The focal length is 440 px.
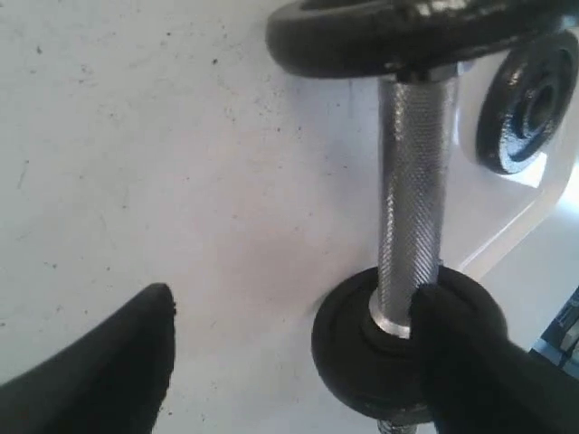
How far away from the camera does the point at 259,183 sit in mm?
186

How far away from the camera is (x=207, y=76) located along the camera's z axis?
150 mm

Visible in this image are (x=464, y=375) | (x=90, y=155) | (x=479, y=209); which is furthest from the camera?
(x=479, y=209)

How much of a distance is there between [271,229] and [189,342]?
6.1 centimetres

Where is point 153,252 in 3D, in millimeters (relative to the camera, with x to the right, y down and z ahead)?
(-49, 21, 164)

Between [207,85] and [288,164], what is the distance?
5.5 cm

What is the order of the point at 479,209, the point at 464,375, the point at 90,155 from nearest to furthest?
the point at 464,375, the point at 90,155, the point at 479,209

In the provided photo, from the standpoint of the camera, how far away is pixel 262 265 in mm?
210

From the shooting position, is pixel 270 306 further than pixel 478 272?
No

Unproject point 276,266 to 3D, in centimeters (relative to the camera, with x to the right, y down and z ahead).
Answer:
(-0.6, 3.4, 21.7)

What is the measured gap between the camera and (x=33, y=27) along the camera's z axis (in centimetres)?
11.2

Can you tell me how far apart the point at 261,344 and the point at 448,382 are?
6.06 inches

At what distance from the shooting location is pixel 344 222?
24.1 cm

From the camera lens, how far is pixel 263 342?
9.30 inches

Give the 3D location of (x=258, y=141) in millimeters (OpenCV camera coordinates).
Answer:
(-12, -22, 176)

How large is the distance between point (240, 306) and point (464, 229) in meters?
0.206

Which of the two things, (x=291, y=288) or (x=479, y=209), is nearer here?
(x=291, y=288)

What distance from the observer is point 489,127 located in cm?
28.4

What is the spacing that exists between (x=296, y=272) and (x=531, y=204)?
29.9cm

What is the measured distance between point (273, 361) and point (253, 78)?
161mm

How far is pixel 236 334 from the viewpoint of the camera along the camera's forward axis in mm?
218

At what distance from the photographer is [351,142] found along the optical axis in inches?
8.49
